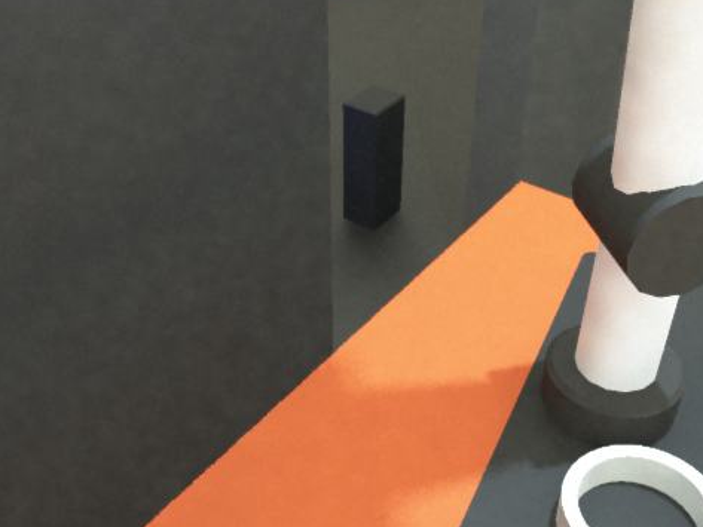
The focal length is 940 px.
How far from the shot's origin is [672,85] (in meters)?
0.467

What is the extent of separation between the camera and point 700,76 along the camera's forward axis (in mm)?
462

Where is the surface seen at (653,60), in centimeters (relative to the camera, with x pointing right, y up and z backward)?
(14.9, 10.0, -46.6)

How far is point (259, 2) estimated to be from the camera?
2.714ft

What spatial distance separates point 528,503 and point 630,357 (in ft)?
0.364

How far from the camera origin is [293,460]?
1.967 ft

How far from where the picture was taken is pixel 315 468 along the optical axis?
595 millimetres

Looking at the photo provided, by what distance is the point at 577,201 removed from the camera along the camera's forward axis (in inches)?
22.32

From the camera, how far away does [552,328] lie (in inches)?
27.50

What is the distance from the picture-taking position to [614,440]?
0.599 m

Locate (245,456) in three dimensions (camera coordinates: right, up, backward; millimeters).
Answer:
(-68, -125, -602)

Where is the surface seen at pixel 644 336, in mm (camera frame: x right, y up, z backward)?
(178, -44, -569)

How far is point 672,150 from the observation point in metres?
0.489
